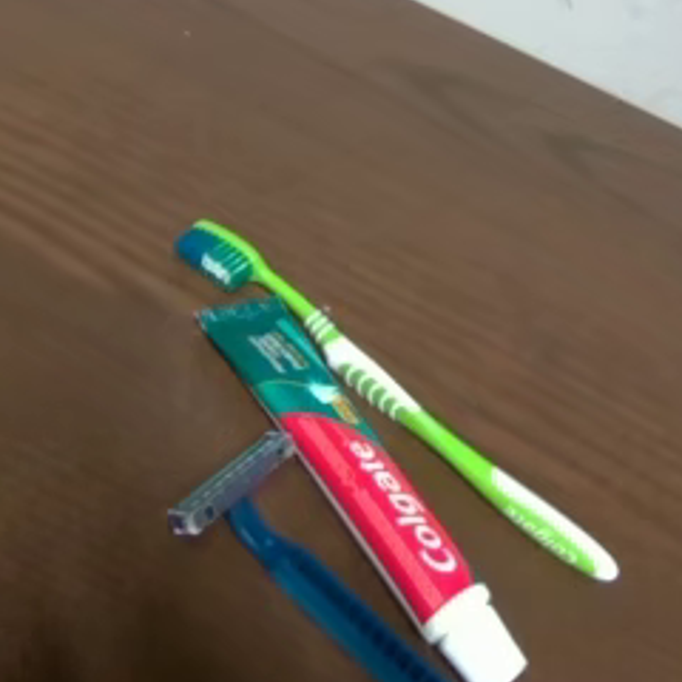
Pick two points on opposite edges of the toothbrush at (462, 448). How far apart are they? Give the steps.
Actual span ~ 18.4 cm
Opposite edges: (190, 231), (619, 573)
Span in the image = sqrt((619 - 190)**2 + (573 - 231)**2) = 549 px
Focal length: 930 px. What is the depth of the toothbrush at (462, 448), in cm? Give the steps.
Depth = focal length * actual span / span in the image = 930 * 18.4 / 549 = 31.2 cm
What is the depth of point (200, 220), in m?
0.357
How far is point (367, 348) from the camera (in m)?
0.339
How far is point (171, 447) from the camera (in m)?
0.274
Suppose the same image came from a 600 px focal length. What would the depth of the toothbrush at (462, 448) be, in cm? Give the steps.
Depth = focal length * actual span / span in the image = 600 * 18.4 / 549 = 20.1 cm
